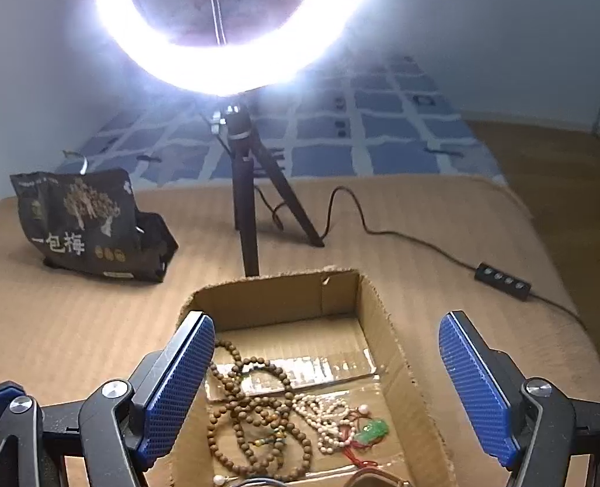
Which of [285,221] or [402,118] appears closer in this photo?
[285,221]

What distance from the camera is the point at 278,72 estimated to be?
0.27 m

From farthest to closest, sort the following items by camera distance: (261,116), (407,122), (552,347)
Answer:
(261,116), (407,122), (552,347)

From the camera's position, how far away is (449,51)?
129.4 centimetres

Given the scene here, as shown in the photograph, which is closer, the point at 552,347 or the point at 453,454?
the point at 453,454

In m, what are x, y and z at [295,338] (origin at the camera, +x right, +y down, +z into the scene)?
(-0.005, 0.090, 0.333)

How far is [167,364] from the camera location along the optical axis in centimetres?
8.7

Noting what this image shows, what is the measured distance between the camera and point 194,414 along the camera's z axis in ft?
0.83

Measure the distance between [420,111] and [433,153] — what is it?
0.24 metres

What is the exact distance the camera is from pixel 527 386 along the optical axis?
68 mm

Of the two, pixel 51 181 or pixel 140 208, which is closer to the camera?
pixel 51 181

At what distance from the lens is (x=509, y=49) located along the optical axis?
4.031ft

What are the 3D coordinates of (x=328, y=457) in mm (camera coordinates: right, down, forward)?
(19, 168, 245)

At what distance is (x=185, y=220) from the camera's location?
498 millimetres

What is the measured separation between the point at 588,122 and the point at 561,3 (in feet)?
2.18

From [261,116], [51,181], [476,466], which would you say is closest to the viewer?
[476,466]

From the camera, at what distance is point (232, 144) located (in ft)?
1.09

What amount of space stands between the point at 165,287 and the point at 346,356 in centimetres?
22.4

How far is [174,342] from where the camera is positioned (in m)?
0.10

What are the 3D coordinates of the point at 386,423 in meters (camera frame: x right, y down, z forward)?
(0.067, 0.147, 0.260)

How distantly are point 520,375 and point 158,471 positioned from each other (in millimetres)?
288

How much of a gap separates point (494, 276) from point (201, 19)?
1.285 feet

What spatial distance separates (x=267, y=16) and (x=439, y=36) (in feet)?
4.53
